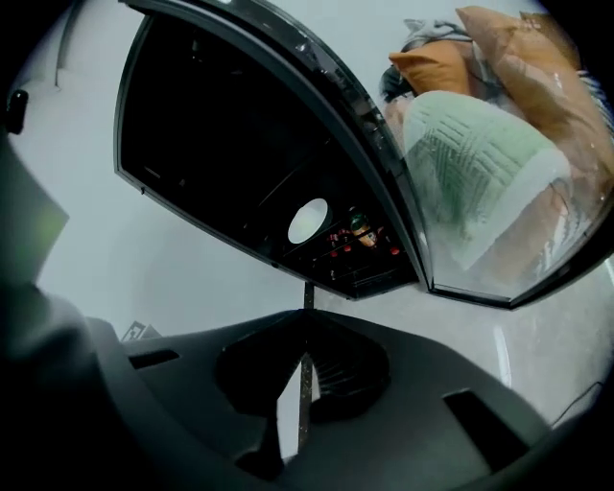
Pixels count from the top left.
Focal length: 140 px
Measure how far point (358, 225) and point (238, 242) are from each other. I need it in centimeters. 36.2 cm
Measure how far point (413, 252) and point (208, 270) are from each other. I need it in centimeters. 73.1 cm
Measure how far point (245, 265) and point (326, 239) are from each other. I need it in centimeters. 42.6 cm
